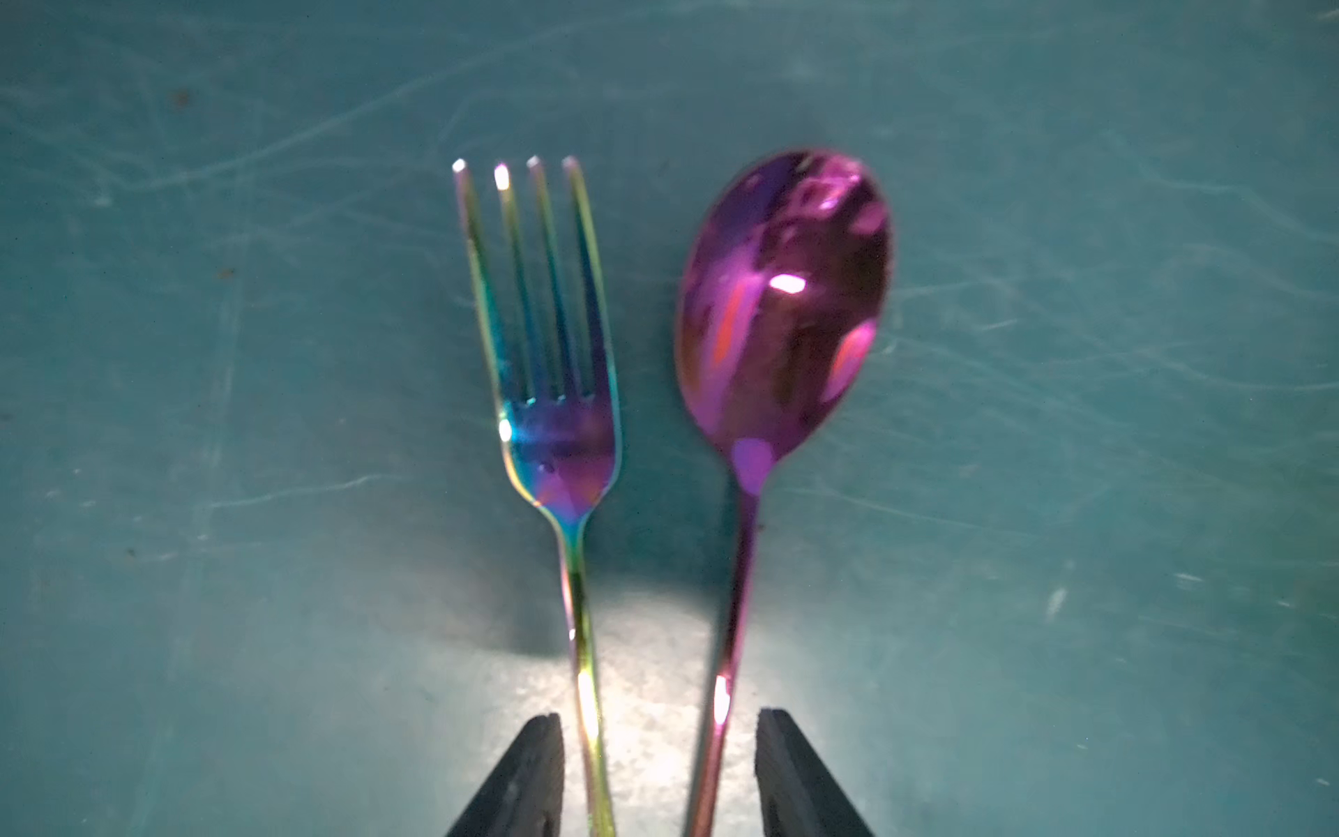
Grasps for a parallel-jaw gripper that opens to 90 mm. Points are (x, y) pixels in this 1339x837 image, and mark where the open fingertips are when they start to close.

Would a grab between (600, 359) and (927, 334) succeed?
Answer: Yes

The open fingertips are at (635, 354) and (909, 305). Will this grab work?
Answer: Yes

